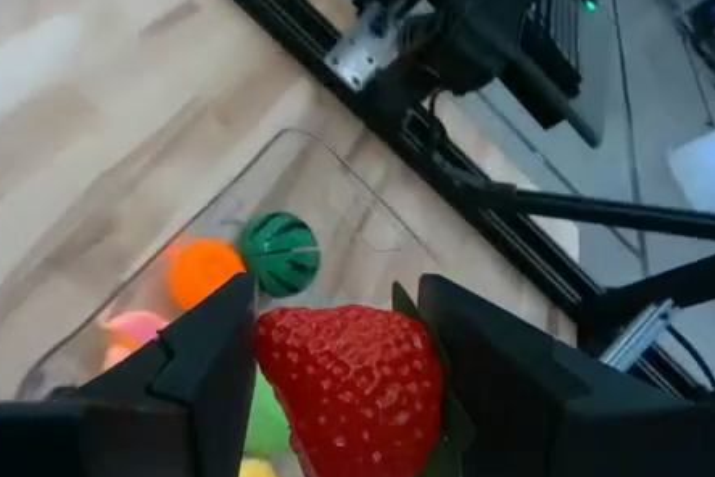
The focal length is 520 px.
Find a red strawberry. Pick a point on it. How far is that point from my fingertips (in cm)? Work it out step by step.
Where the fingertips would meet: at (337, 295), depth ≈ 11.0 cm
Red strawberry: at (347, 360), depth ≈ 9.0 cm
Ahead = object depth − fingertip depth = 9.0 − 11.0 = -2.0 cm
Right of the fingertips ≈ 0.0 cm
Down from the fingertips ≈ 0.8 cm
Total distance = √(ahead² + right² + down²) = √((-2.0)² + 0.0² + 0.8²) = 2.2 cm
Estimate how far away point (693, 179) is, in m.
3.093
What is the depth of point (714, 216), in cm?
49.1
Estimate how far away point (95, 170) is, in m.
0.366
